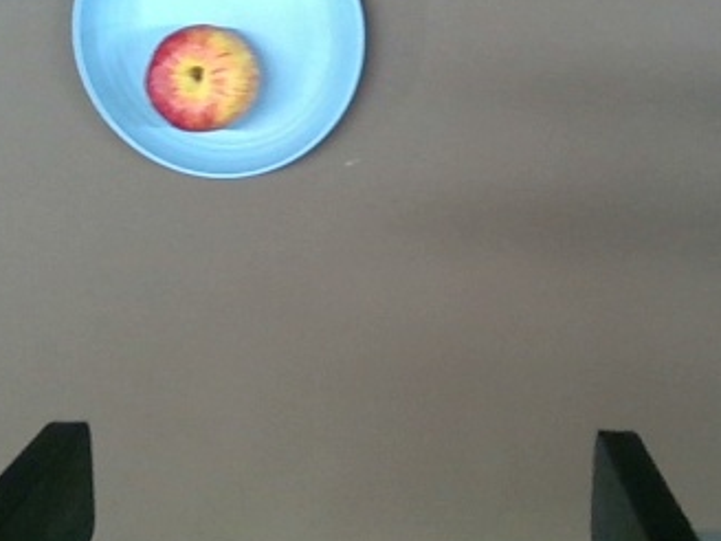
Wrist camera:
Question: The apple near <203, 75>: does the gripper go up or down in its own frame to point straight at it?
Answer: up

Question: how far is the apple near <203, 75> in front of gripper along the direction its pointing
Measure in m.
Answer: 0.397 metres

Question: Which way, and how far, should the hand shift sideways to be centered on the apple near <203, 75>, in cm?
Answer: left 11.7 centimetres

